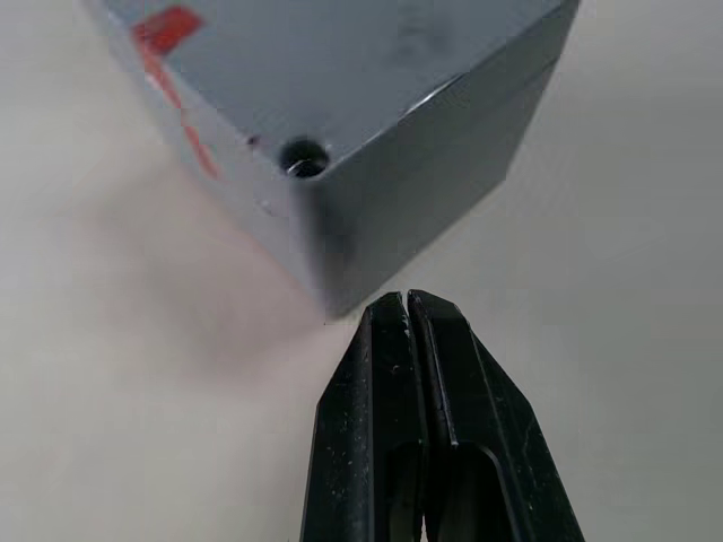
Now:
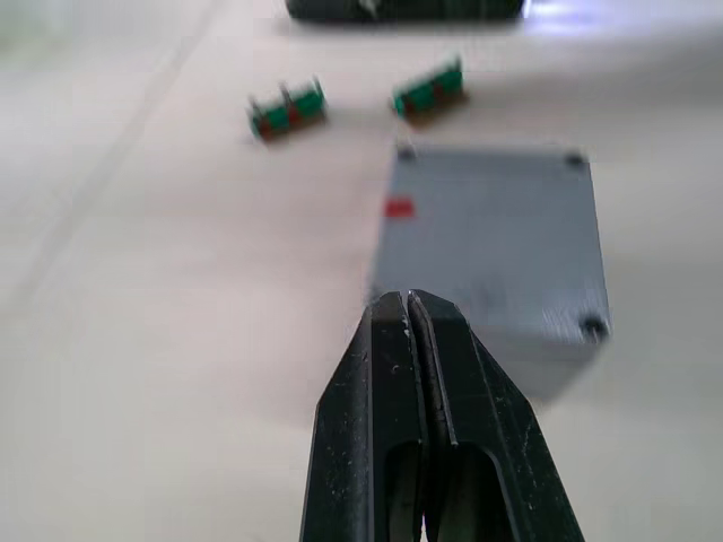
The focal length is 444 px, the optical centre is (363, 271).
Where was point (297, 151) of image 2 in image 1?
out of view
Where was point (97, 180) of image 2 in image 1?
out of view
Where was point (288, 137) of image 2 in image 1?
out of view
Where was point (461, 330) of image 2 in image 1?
on the gripper
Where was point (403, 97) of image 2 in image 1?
out of view
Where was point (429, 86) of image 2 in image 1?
out of view
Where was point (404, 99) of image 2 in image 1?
out of view
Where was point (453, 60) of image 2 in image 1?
out of view
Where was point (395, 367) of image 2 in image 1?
on the gripper
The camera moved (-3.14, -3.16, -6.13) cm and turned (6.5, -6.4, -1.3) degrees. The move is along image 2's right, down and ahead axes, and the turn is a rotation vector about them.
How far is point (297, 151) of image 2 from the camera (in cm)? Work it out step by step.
In image 1: out of view, so can't triangulate
Depth by eye: about 26.3 cm
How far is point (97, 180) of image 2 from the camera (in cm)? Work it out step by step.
In image 1: out of view, so can't triangulate
Depth by eye: about 27.0 cm
